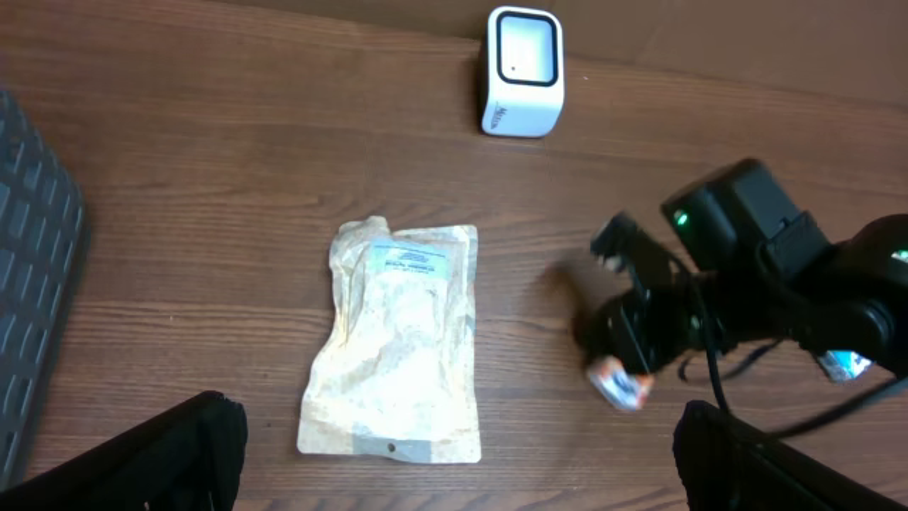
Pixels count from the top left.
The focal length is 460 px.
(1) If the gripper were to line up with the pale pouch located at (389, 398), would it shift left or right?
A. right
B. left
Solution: B
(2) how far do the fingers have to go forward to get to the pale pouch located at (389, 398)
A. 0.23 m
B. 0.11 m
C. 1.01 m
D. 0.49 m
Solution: A
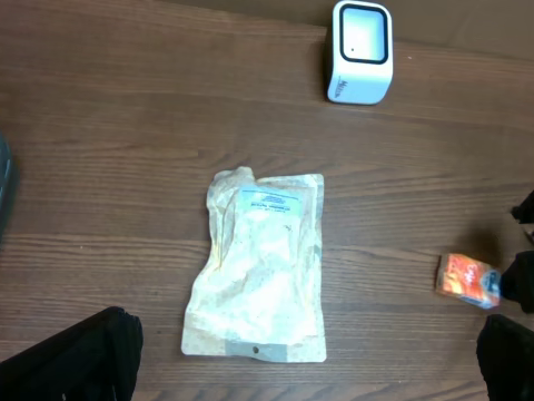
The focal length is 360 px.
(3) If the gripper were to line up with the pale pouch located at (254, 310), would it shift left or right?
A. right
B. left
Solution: B
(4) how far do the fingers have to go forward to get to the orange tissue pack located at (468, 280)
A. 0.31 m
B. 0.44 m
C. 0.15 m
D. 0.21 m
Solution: A
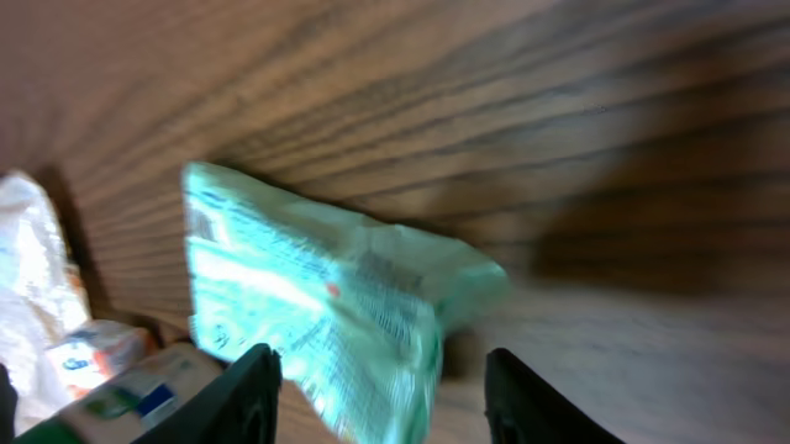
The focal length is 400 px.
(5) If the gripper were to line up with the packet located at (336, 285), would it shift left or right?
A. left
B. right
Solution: A
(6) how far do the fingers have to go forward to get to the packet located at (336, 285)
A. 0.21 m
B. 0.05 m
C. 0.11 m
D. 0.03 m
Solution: D
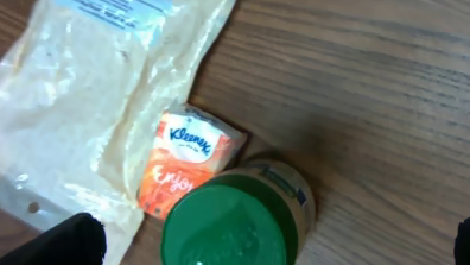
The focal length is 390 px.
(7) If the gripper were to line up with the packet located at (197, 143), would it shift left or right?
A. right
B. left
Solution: B
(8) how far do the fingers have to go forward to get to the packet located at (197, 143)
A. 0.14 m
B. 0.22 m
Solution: A
